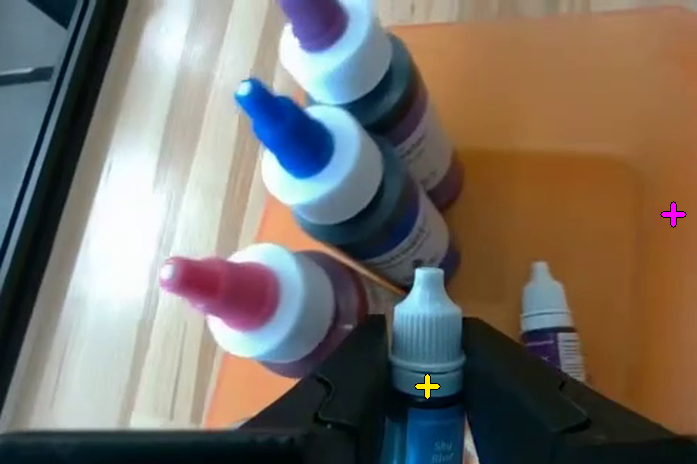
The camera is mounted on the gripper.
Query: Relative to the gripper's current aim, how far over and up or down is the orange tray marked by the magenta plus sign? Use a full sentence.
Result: In the plane perpendicular to the gripper's axis, the tool must move to align with the orange tray marked by the magenta plus sign by 3.7 in right and 0.5 in up.
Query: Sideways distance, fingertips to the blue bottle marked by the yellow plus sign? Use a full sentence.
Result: To line the gripper up with the blue bottle marked by the yellow plus sign, it needs to move 0.1 in left.
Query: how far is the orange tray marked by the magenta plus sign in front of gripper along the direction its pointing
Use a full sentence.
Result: Ignoring sideways offset, the orange tray marked by the magenta plus sign is ahead of the fingertips along the tool axis by 2.8 in.
